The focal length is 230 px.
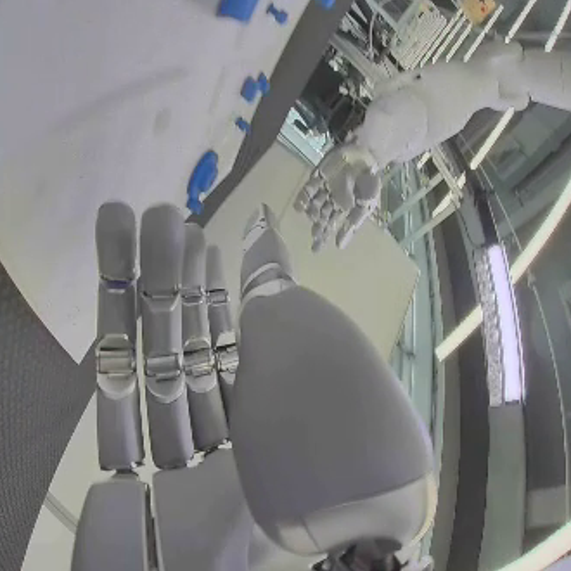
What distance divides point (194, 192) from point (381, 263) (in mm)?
1091

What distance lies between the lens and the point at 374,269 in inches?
45.87

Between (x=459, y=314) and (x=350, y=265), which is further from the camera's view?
(x=459, y=314)

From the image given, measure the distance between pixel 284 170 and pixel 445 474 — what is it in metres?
2.048

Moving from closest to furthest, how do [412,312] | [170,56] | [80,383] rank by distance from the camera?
1. [170,56]
2. [80,383]
3. [412,312]

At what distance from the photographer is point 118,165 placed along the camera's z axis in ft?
0.426

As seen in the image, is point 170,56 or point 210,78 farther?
point 210,78

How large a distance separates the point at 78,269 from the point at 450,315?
7.649 feet

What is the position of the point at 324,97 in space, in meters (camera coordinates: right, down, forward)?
(0.292, -1.094, 1.495)

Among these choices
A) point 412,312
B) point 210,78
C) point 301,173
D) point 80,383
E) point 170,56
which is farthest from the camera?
point 412,312

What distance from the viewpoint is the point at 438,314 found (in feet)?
6.073

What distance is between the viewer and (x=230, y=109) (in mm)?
260

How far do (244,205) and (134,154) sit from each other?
848 millimetres

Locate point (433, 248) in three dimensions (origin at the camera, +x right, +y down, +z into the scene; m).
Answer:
(1.421, -0.301, 1.993)

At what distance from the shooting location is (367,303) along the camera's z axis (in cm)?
111.7

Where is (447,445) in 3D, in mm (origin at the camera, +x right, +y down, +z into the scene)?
(1309, 993, 1435)

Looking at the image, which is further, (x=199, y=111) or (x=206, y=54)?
(x=199, y=111)

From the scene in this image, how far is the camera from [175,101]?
5.92 inches

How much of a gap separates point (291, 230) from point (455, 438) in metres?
1.896

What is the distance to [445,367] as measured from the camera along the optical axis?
5.636 ft

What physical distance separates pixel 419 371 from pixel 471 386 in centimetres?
49.7

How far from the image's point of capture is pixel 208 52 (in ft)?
0.474

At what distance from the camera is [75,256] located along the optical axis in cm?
12.6
